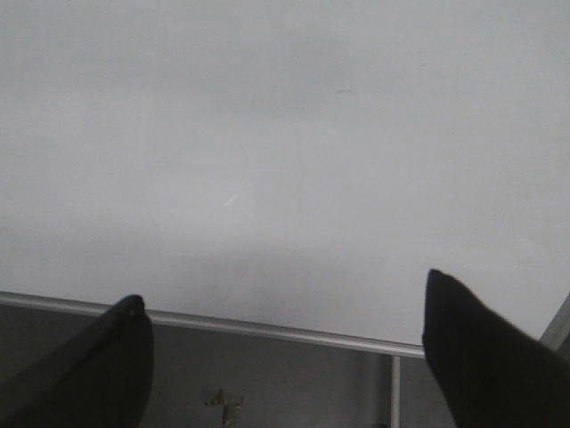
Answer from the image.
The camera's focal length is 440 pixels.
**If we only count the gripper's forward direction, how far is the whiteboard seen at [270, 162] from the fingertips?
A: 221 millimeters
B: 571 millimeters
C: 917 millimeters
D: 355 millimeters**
A

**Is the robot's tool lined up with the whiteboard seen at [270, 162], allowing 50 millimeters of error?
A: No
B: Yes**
B

